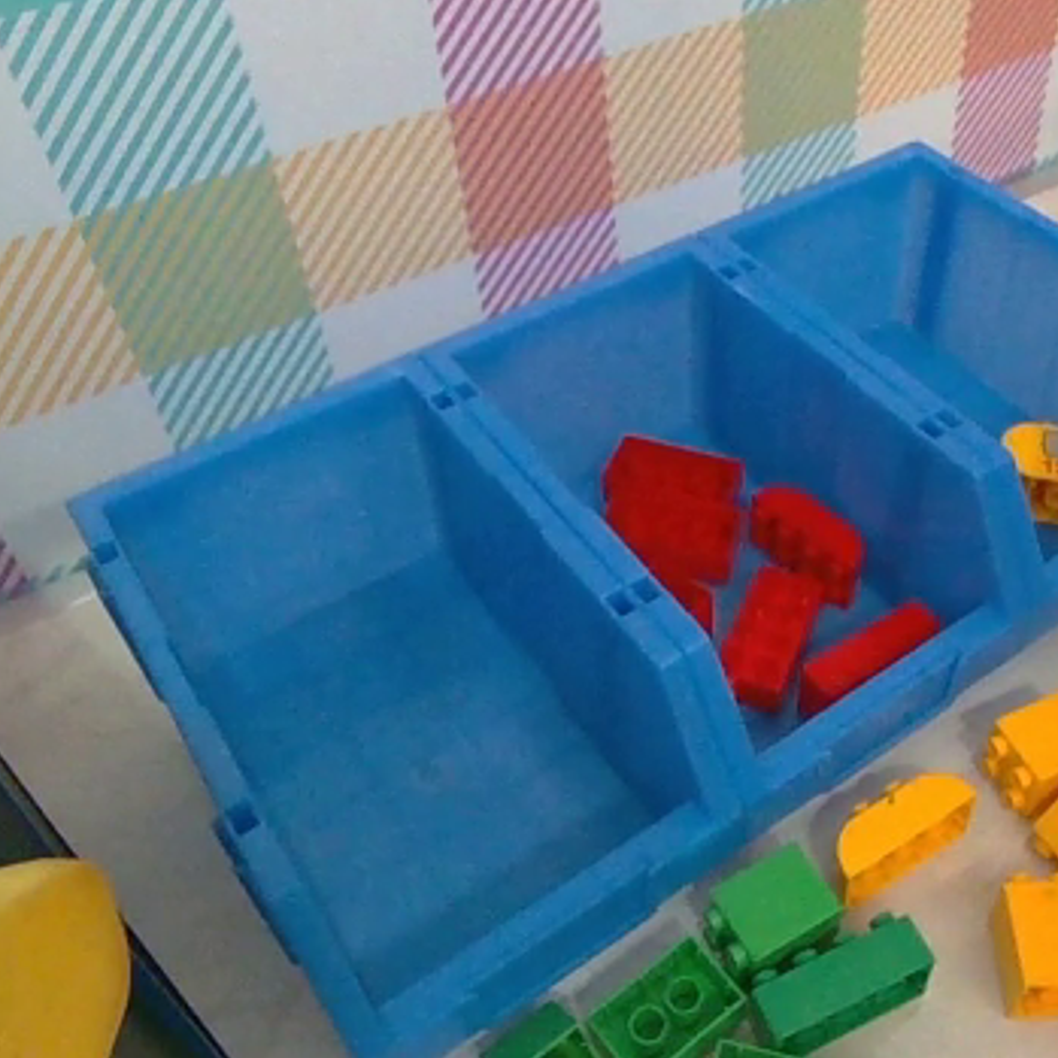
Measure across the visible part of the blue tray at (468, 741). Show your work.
True size ≈ 25.0 cm
Edge pixels: (546, 301), (841, 781)
Size in the image = √((841 − 546)² + (781 − 301)²) = 563 px
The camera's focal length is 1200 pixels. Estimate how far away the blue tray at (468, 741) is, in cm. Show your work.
Distance from the camera = focal length × true size ÷ size in the image = 1200 × 25.0 ÷ 563 = 53.3 cm
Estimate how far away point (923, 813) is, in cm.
45.9
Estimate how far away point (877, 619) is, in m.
0.559
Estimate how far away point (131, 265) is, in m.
0.532
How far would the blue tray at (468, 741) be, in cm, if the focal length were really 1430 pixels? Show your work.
Distance from the camera = focal length × true size ÷ size in the image = 1430 × 25.0 ÷ 563 = 63.5 cm
